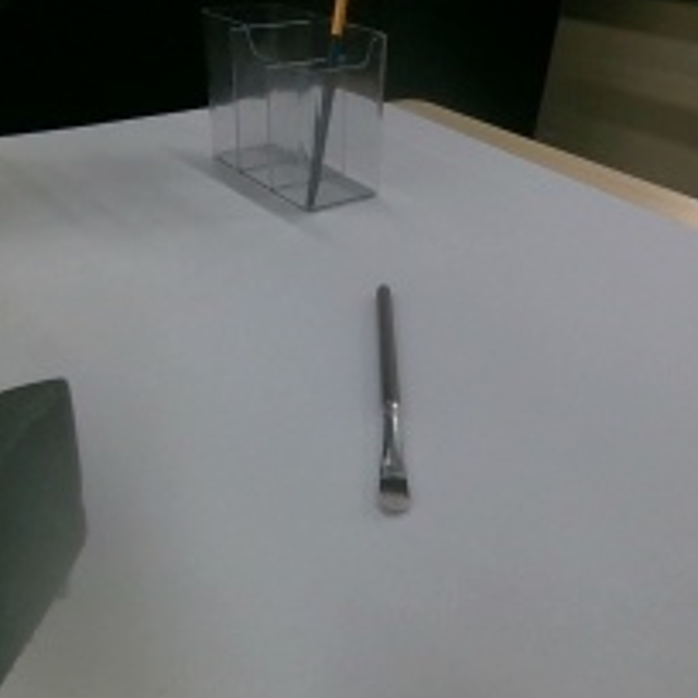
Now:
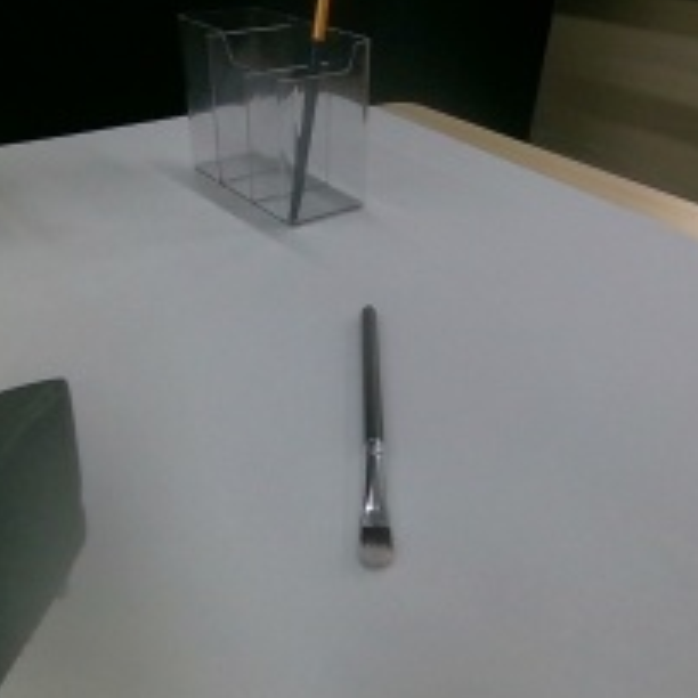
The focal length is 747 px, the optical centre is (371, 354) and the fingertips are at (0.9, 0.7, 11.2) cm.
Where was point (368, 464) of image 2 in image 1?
[385, 426]
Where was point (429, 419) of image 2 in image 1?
[442, 403]
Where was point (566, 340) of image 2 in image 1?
[571, 322]
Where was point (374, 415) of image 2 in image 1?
[391, 387]
